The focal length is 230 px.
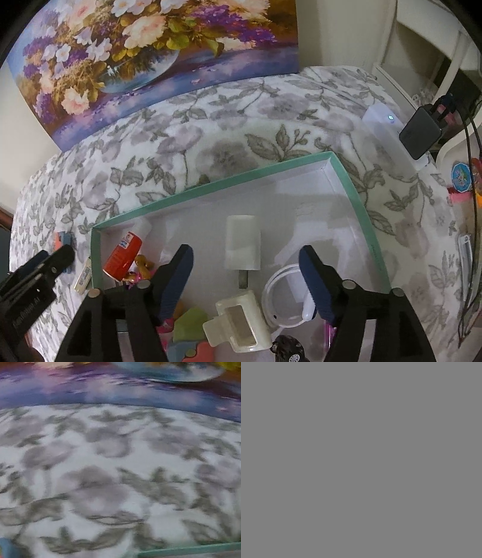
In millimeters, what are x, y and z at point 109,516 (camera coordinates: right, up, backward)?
(-10, -55, -217)

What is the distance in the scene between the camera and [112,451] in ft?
0.911

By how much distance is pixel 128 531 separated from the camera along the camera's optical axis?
0.208 meters

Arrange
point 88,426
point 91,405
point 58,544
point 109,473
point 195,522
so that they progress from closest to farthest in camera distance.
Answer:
point 58,544, point 195,522, point 109,473, point 88,426, point 91,405

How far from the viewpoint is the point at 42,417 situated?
0.323 metres

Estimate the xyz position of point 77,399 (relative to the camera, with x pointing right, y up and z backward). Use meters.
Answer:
(-0.064, 0.096, -0.342)

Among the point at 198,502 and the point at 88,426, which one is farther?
the point at 88,426

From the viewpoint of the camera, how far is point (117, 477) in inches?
9.87

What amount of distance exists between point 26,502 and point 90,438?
0.115 meters

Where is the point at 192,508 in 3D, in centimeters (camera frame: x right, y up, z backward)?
(7.6, -4.8, -22.9)

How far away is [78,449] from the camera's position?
0.912 ft

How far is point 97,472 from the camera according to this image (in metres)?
0.255

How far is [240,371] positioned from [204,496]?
20.9 centimetres

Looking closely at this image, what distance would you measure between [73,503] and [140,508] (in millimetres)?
67

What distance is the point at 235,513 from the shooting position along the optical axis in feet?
0.755

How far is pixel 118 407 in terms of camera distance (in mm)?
342

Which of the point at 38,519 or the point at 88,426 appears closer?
the point at 38,519

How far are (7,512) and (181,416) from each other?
0.896 feet

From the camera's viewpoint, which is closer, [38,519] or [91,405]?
[38,519]

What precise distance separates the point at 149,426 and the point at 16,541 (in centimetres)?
22.4

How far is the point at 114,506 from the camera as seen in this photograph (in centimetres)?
22.3

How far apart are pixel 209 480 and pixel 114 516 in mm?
125

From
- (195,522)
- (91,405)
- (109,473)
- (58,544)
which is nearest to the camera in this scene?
(58,544)
